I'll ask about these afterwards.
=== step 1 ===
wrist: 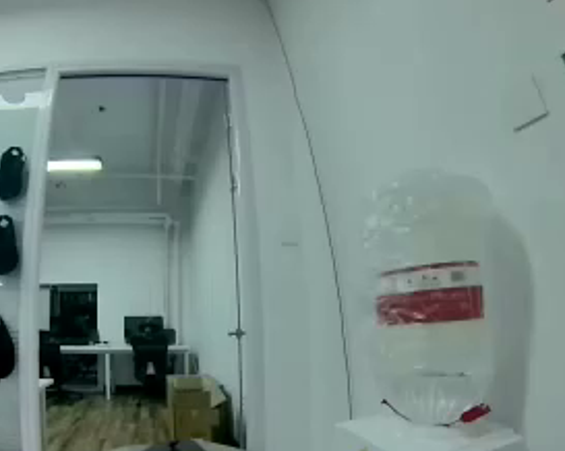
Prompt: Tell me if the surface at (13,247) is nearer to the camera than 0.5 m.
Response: Nope

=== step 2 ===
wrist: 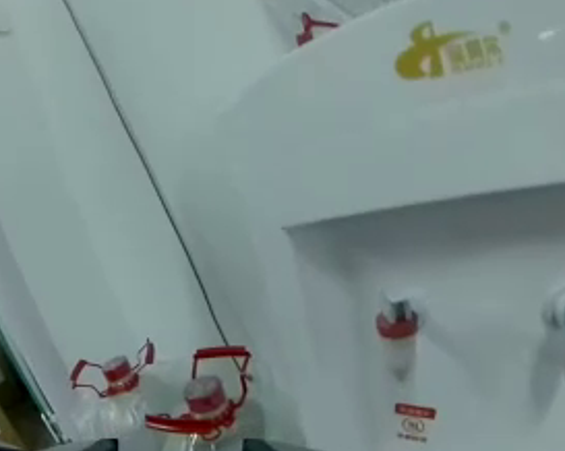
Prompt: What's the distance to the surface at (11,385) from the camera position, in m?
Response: 1.25

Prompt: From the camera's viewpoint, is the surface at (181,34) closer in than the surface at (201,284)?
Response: Yep

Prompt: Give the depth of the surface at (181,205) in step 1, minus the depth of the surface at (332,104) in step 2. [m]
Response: 4.31

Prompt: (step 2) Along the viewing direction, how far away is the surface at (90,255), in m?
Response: 0.68

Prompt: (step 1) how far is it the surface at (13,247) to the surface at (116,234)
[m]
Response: 3.63

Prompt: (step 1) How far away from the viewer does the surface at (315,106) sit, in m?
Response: 1.38

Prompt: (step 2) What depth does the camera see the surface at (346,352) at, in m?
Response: 0.25

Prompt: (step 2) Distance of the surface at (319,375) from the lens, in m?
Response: 0.25

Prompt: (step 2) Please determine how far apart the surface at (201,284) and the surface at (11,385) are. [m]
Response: 1.78

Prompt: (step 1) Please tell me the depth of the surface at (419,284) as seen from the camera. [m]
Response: 0.55

